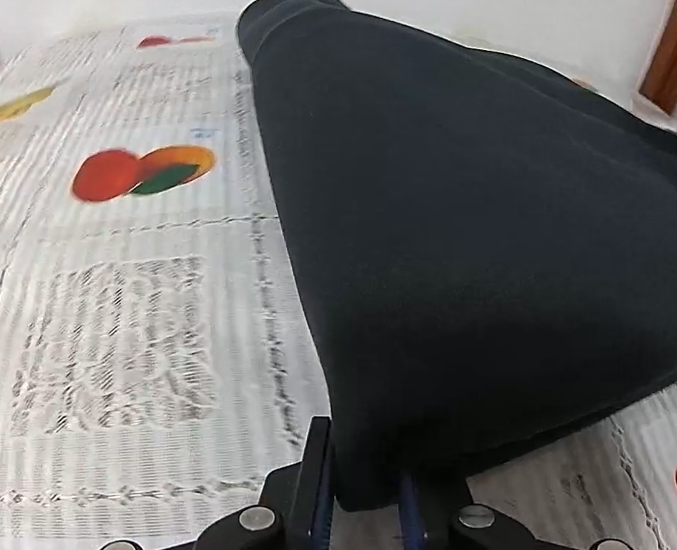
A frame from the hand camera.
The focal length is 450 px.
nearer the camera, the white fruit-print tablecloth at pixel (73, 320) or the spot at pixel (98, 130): The white fruit-print tablecloth at pixel (73, 320).
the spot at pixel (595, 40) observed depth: 21.9 inches.
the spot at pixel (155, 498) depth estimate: 4.6 inches.
